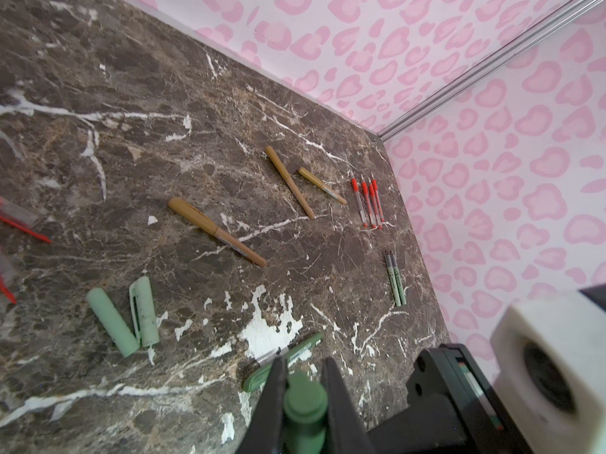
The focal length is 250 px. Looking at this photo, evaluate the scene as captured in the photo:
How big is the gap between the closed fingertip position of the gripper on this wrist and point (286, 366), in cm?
0.6

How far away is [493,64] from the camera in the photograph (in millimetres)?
686

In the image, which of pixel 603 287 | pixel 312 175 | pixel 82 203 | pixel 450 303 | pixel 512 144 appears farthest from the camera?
pixel 450 303

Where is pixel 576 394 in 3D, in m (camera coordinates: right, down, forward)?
(0.076, 0.043, 0.071)

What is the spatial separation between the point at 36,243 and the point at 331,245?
1.251ft

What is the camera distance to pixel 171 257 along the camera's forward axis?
27.2cm

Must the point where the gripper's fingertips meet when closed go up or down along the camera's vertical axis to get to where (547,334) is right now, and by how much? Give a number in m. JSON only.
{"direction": "up", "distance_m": 0.021}

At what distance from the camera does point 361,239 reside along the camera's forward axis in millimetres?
560

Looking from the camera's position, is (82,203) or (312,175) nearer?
(82,203)

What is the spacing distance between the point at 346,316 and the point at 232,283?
22.2 cm

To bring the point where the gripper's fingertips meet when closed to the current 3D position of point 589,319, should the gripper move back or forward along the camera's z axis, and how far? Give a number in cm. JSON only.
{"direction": "back", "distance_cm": 2.6}

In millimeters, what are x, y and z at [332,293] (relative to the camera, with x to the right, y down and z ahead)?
(50, 106, 435)

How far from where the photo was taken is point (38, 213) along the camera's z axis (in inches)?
8.25

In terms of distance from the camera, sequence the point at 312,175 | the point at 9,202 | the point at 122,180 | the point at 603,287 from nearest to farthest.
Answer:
1. the point at 603,287
2. the point at 9,202
3. the point at 122,180
4. the point at 312,175

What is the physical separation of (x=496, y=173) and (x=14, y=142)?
0.929 metres

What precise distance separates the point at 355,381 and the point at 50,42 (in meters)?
0.548

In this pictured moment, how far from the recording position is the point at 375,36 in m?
0.540

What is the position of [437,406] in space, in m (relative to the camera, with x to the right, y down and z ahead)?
(0.064, 0.080, 0.122)

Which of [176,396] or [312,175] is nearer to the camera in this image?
[176,396]

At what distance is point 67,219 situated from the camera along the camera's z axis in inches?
8.74

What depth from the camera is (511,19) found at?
0.599m

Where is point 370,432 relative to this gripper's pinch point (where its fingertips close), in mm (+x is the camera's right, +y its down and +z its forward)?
(32, 38, 24)

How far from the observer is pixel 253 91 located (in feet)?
1.511

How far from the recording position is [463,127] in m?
0.759

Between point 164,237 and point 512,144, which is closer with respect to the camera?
point 164,237

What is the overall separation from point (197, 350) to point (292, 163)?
0.324 meters

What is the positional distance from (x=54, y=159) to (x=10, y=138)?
0.030 metres
